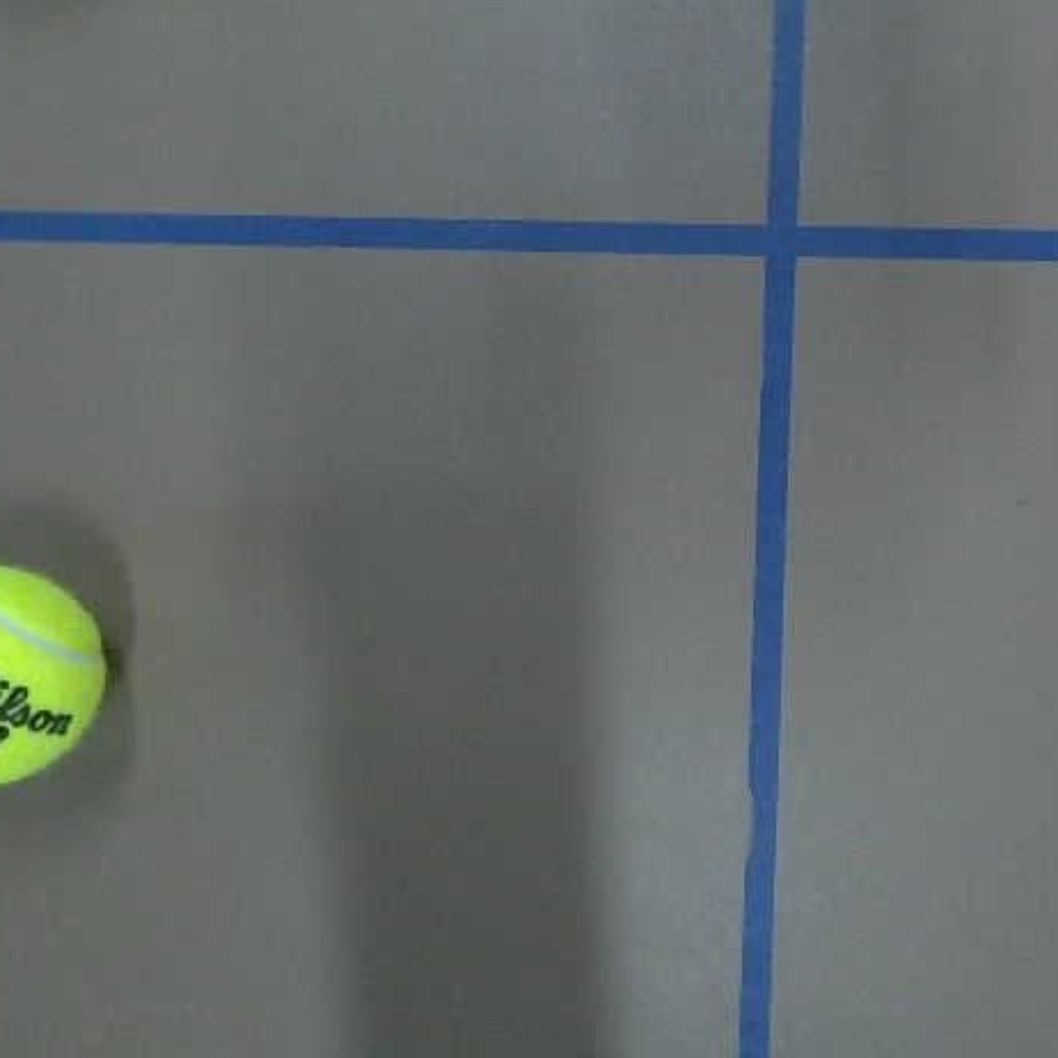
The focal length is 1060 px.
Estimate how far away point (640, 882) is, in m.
0.36
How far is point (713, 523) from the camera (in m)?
0.35
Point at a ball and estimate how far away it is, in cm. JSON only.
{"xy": [19, 656], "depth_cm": 30.9}
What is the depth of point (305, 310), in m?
0.36
